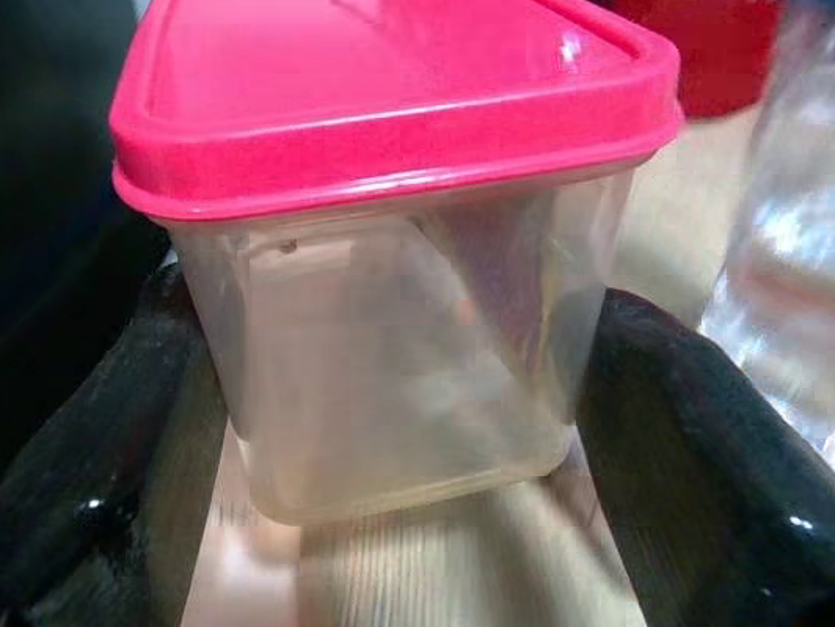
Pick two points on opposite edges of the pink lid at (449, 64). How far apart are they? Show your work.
Actual size ≈ 6.2 cm
Edge pixels: (112, 107), (663, 38)
Apparent size = sqrt((663 - 112)^2 + (107 - 38)^2) = 555 px
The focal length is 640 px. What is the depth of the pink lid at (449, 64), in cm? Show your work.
Distance = focal length * actual size / apparent size = 640 * 6.2 / 555 = 7.1 cm
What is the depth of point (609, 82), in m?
0.064
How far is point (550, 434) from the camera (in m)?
0.096
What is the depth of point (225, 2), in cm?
11.6
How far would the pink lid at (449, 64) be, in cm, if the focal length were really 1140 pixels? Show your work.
Distance = focal length * actual size / apparent size = 1140 * 6.2 / 555 = 12.7 cm
